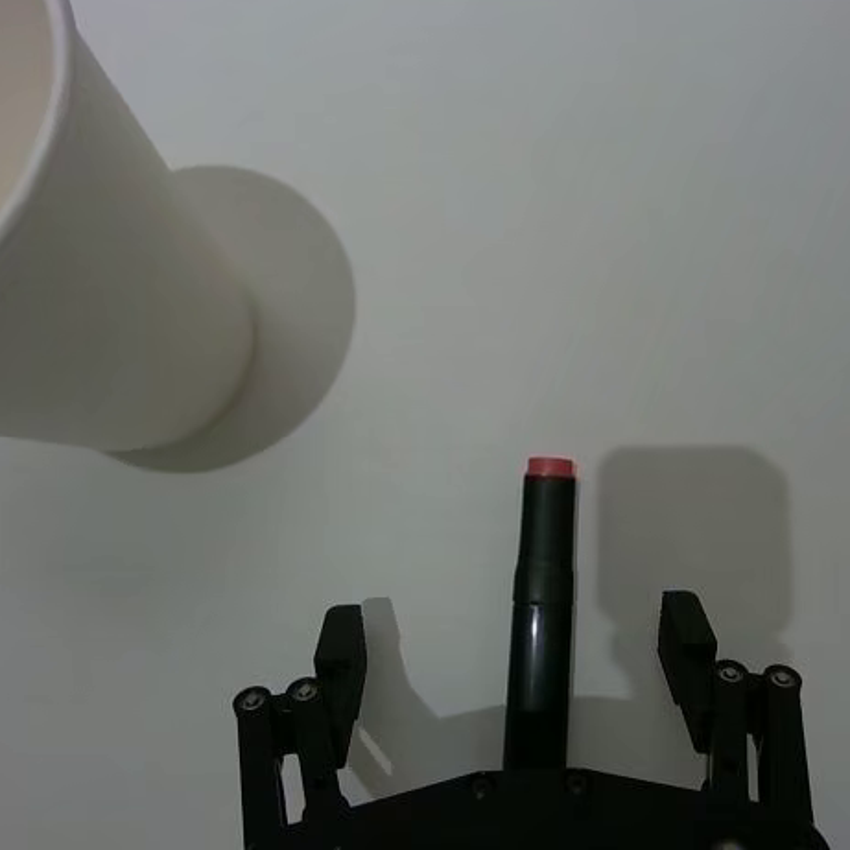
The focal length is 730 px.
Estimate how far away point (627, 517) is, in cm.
19.9
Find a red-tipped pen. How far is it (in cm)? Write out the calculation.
Pixel: (537, 557)
Edge pixels: (513, 611), (572, 615)
Size in the image = sqrt((572 - 513)**2 + (615 - 611)**2) = 59 px
True size ~ 1.4 cm
Distance = focal length * true size / size in the image = 730 * 1.4 / 59 = 17.3 cm
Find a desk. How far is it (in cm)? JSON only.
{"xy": [832, 240], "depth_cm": 21.4}
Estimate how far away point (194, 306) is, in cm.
16.0
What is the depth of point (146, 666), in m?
0.193
